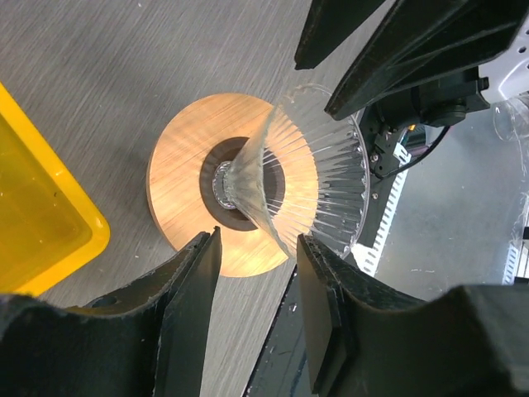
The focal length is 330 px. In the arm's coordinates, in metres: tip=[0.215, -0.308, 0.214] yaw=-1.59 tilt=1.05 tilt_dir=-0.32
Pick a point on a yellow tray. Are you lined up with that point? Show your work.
Yellow tray: pixel (54, 229)
Going straight down, the gripper lands at: (166, 235)
Gap right in the picture: about -0.095 m
Gap up in the picture: about 0.006 m
Picture right, in the arm's axes = (cos(yaw), sin(yaw)) = (cos(-1.59), sin(-1.59)) = (-0.019, -1.000)
Picture up, in the arm's axes = (-sin(yaw), cos(yaw)) = (1.000, -0.019)
Move = gap right * picture right + gap up * picture up = -0.095 * (-0.019, -1.000) + 0.006 * (1.000, -0.019) = (0.008, 0.095) m
Target = tip + move = (0.215, -0.308) + (0.008, 0.095) = (0.223, -0.213) m
Length of the move = sqrt(0.008^2 + 0.095^2) = 0.095 m
Lined up (within 0.02 m)? 0.095 >= 0.02, so no
